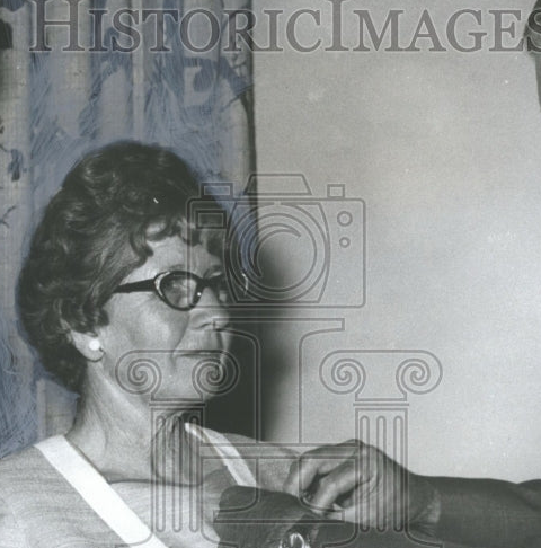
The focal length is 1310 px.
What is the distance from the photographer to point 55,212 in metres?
2.42

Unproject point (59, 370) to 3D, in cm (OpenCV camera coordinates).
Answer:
(-38, 17, 237)

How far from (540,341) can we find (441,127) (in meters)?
0.45

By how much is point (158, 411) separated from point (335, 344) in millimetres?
360

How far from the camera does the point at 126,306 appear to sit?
2320 millimetres

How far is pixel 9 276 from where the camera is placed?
2.42 m

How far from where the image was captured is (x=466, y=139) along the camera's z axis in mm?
2515

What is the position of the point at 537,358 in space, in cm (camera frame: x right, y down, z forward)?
(50, 16, 245)

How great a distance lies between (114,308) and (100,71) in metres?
0.49

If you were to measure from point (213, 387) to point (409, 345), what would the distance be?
38 centimetres

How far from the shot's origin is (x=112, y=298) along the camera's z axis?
232 cm

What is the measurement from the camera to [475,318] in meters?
2.46

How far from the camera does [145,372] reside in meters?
2.33

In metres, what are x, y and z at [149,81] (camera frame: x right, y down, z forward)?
(-0.23, -0.36, 2.53)

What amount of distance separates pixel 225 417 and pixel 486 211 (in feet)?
2.08

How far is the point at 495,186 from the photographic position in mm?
2500

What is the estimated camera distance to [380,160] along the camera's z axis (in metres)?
2.51

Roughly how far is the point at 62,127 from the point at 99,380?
19.6 inches
